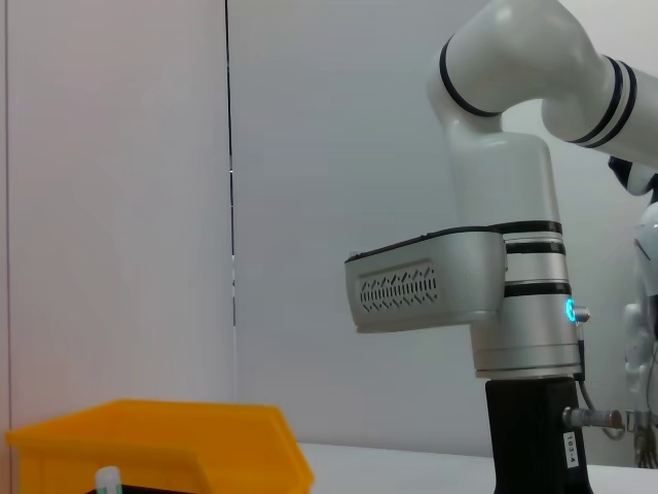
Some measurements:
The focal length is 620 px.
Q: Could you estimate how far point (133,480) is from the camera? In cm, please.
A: 47.5 cm
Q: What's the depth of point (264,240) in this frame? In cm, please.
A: 93.6 cm
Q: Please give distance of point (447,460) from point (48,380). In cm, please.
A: 48.3 cm
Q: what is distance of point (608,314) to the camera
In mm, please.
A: 2325 mm
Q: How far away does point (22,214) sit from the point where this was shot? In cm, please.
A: 59.4 cm
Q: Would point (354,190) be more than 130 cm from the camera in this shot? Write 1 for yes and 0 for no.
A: 0
